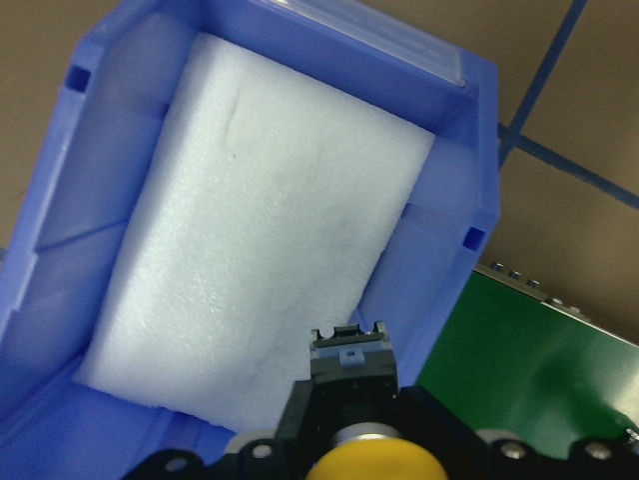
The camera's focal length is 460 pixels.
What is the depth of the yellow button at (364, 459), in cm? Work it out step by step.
True size ≈ 2.8 cm
Opposite edges: (319, 459), (436, 459)
Size in pixels = 436 - 319 = 117 px
Distance from the camera = focal length × true size / size in pixels = 460 × 2.8 / 117 = 11.0 cm
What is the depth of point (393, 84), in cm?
27.6
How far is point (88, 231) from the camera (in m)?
0.251
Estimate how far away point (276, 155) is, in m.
0.298
